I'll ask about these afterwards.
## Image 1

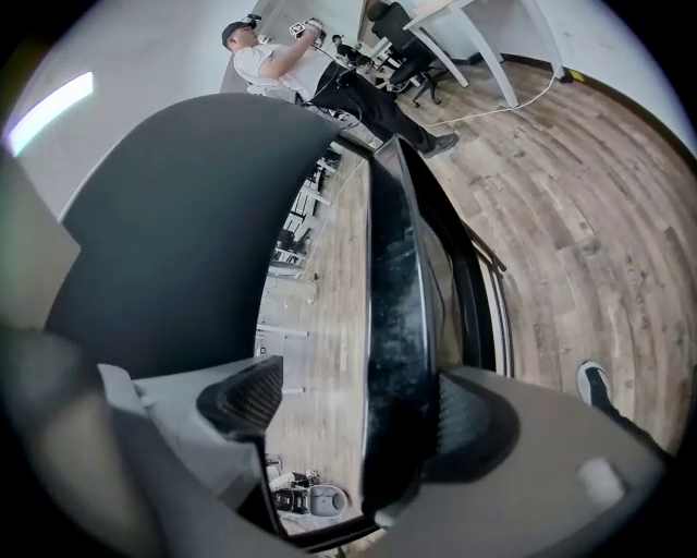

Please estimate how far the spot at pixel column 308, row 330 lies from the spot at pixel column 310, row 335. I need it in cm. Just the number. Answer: 11
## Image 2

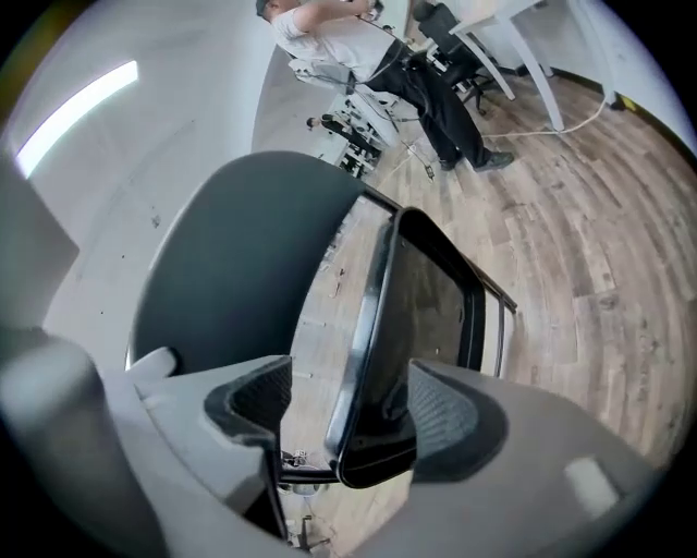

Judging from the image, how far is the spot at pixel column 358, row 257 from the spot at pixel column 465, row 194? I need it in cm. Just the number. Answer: 147
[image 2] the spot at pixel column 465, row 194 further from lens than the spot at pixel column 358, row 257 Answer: No
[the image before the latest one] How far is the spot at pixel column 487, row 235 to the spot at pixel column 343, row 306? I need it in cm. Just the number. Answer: 130
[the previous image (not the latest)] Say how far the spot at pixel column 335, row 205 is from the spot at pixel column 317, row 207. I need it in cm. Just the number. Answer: 123
